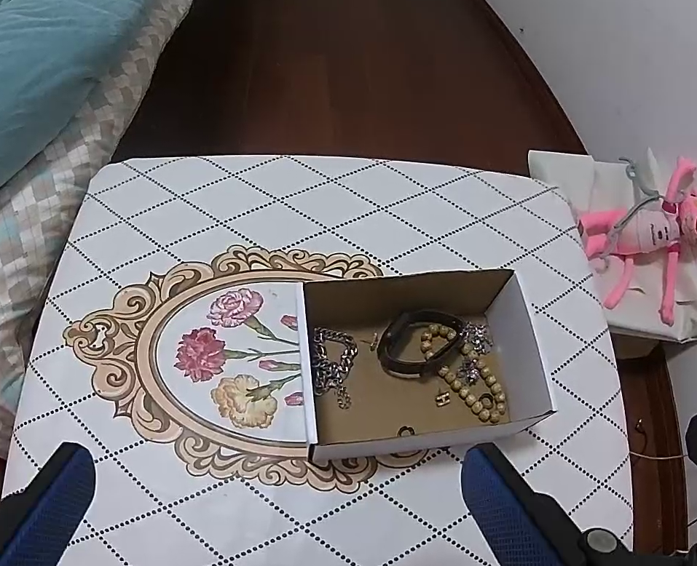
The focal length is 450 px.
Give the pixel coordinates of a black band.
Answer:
(411,342)

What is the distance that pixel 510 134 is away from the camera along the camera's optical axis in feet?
4.091

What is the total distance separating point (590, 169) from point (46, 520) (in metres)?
1.040

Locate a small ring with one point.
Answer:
(407, 431)

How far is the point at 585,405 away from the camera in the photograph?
1.181 feet

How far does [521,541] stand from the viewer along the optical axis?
78 millimetres

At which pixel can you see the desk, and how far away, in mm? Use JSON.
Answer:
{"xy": [272, 549], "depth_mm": 278}

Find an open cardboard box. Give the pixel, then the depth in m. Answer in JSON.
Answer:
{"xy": [529, 348], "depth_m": 0.318}

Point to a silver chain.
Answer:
[332, 364]

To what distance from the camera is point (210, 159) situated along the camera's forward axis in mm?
467

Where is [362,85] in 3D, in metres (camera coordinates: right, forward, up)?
(0.060, 1.288, 0.608)

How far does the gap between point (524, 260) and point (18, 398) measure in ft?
1.735

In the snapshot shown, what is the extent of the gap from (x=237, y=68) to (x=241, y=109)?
23.7cm

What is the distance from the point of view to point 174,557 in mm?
264

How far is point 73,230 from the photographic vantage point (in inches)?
15.96

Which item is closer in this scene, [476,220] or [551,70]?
[476,220]

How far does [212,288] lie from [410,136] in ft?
3.096

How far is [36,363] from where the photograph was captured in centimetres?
32.5

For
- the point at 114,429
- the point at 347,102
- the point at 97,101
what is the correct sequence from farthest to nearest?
1. the point at 347,102
2. the point at 97,101
3. the point at 114,429

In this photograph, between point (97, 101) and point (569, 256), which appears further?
point (97, 101)

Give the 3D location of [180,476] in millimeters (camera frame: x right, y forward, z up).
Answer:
(-123, 297, -146)

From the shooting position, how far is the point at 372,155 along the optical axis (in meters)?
1.124
